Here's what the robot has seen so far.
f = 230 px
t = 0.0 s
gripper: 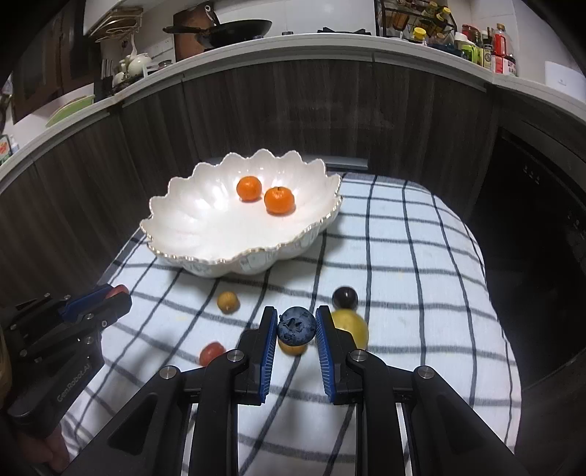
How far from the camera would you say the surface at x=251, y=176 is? 37.0 cm
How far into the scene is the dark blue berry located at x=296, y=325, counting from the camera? 10.6 cm
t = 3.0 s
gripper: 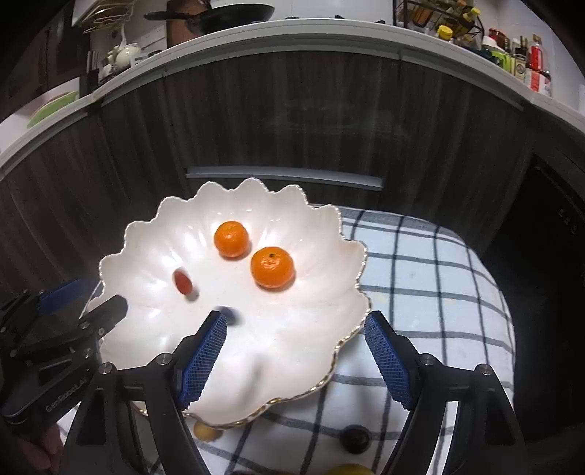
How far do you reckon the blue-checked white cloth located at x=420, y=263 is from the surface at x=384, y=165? 32.9 cm
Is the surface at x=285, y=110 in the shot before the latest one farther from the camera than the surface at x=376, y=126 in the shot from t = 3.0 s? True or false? True
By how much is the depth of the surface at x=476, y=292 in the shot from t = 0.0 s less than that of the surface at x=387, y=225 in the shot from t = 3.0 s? 10.5 cm
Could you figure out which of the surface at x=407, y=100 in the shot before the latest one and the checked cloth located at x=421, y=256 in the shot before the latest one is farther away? The surface at x=407, y=100 in the shot before the latest one
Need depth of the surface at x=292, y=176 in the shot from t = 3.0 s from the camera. 56.7 cm
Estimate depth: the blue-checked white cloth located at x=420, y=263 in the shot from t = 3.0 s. 26.6 cm
